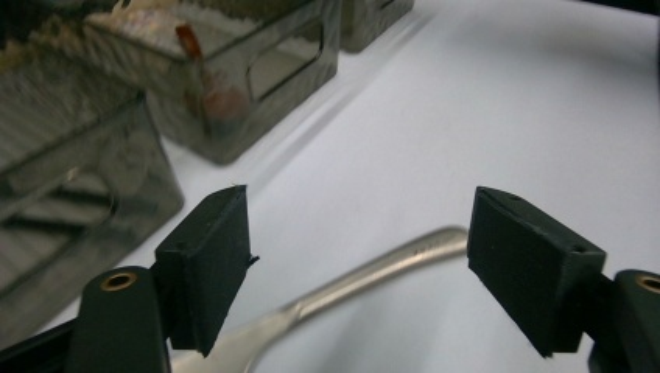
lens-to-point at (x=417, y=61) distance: 32.9cm
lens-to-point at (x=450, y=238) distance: 18.8cm
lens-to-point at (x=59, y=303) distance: 15.8cm
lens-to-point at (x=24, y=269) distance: 17.3cm
